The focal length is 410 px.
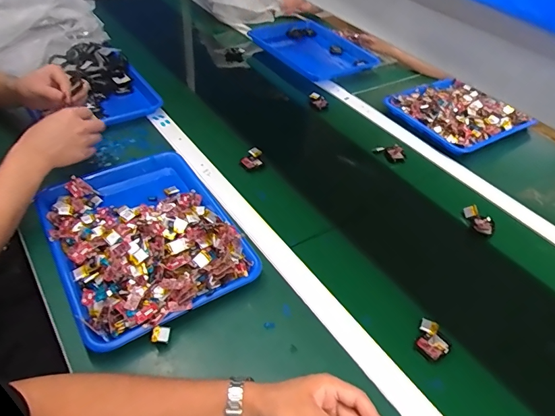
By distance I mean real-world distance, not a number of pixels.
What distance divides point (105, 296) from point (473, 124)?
79.7 cm

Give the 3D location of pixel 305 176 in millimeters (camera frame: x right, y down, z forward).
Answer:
(105, -115, 1508)

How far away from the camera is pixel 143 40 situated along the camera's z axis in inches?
51.73

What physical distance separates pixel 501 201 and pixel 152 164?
0.65 metres

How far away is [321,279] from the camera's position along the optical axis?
2.028 ft

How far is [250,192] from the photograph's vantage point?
2.438 ft

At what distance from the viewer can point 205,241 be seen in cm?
58.8

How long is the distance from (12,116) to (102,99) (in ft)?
0.57

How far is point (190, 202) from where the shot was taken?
67.5cm

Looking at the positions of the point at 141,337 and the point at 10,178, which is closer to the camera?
the point at 141,337

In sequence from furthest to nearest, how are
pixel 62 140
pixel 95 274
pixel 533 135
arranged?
pixel 533 135 > pixel 62 140 > pixel 95 274

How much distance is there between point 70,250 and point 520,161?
2.809ft

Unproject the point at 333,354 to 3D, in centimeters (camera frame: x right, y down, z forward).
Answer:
(7.3, 19.1, 52.6)

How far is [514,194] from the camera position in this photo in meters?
0.78

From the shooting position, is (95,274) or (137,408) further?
(95,274)

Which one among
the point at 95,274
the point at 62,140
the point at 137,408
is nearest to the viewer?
the point at 137,408

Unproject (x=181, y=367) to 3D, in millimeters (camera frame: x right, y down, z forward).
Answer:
(-120, 198, 505)

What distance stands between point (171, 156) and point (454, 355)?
557mm

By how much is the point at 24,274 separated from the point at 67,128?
1.055 feet

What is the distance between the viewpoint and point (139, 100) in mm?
897

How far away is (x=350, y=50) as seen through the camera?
1.14m

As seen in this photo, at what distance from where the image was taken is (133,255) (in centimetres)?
55.6

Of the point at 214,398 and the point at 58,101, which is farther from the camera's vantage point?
the point at 58,101
